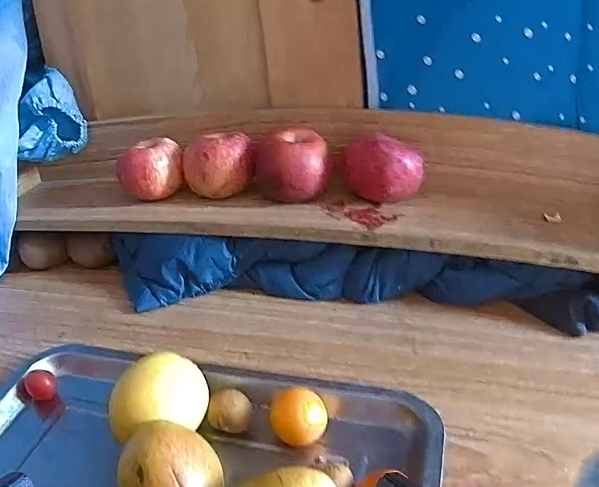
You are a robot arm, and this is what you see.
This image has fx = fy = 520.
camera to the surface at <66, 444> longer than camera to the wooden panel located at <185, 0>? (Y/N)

N

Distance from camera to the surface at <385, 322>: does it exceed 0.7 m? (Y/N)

N

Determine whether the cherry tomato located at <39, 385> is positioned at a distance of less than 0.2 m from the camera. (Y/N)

N

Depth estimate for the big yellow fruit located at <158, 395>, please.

0.271 m

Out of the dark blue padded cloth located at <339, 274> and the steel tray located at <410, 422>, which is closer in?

the steel tray

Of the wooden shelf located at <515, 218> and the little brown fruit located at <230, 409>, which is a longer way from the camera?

the wooden shelf

